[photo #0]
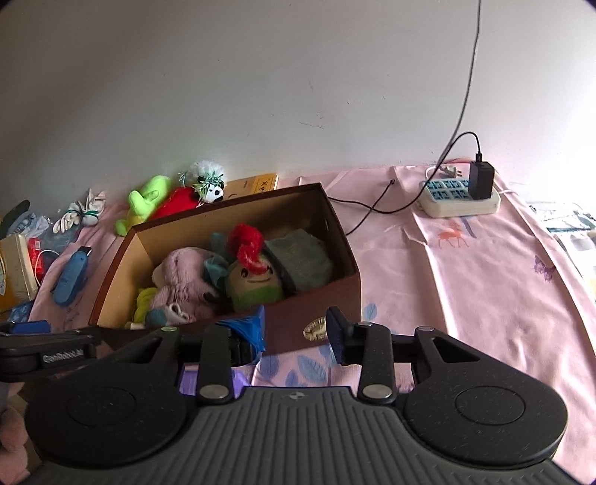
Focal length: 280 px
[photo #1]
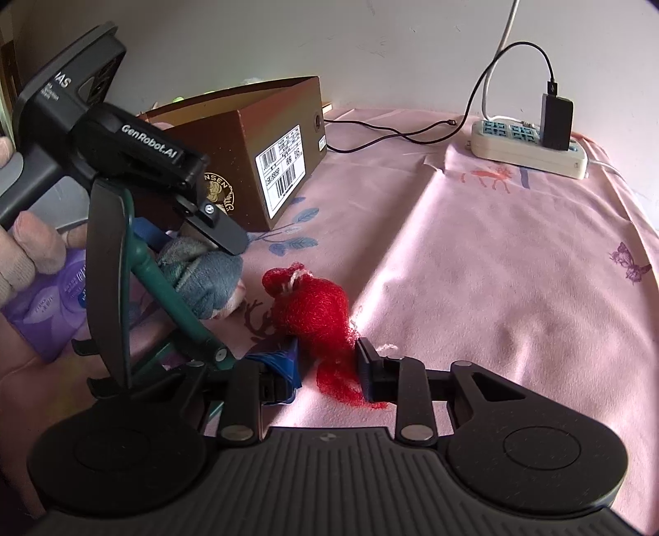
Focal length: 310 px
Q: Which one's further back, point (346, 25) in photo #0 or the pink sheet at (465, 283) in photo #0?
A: Point (346, 25) in photo #0.
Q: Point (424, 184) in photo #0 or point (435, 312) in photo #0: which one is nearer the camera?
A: Point (435, 312) in photo #0.
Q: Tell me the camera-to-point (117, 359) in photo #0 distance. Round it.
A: 6 cm.
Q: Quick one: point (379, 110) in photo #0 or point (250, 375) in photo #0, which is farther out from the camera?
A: Point (379, 110) in photo #0.
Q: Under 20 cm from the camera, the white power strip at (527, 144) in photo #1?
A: No.
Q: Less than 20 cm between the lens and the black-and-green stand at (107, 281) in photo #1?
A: Yes.
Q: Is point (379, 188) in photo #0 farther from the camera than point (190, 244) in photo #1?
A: Yes.
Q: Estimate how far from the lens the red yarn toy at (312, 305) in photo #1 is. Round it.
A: 13 cm.
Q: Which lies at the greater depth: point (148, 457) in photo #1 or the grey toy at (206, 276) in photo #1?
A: The grey toy at (206, 276) in photo #1.
